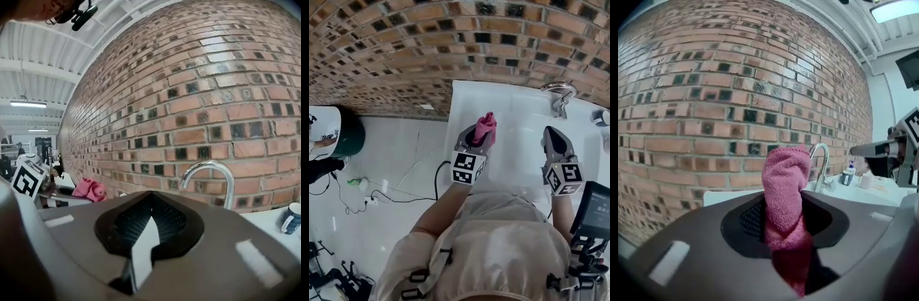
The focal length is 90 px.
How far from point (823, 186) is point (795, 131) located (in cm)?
30.1

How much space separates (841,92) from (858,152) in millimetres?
644

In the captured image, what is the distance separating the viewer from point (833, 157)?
49.0 cm

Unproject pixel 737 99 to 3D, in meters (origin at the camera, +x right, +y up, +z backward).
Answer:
(-0.114, 0.182, -0.288)

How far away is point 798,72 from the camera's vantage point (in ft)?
1.116

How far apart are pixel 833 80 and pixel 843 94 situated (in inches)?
5.94

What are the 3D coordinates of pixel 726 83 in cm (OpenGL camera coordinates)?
(-15.9, 24.1, -26.6)

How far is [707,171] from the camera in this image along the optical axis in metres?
0.293

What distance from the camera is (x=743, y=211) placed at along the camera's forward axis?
0.056 meters

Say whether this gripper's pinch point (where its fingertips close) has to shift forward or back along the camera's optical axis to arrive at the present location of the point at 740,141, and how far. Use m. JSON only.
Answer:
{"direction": "forward", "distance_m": 0.207}

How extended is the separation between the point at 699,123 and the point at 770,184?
12.91 inches

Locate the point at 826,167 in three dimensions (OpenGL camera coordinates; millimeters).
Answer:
(274, -82, -366)

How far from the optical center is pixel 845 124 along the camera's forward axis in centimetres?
49.7

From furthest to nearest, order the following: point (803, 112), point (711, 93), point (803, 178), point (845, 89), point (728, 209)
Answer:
point (845, 89) > point (803, 112) > point (711, 93) > point (803, 178) > point (728, 209)

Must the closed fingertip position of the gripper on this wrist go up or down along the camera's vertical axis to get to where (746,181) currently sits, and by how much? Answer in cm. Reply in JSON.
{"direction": "down", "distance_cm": 7.0}

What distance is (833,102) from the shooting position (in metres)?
0.435

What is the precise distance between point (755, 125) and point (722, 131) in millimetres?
118

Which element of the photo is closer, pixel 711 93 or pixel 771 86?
pixel 711 93

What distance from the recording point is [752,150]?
13.10 inches

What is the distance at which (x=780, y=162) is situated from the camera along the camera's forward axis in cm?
8.3

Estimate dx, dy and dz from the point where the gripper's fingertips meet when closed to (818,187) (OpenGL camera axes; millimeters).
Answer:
(221, -139, -274)

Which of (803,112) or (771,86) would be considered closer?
(771,86)

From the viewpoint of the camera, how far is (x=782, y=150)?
9.2 cm

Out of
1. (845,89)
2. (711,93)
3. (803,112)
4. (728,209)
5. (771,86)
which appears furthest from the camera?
(845,89)

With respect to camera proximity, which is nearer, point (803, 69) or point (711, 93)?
point (711, 93)

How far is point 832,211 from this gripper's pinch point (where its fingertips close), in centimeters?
6.8
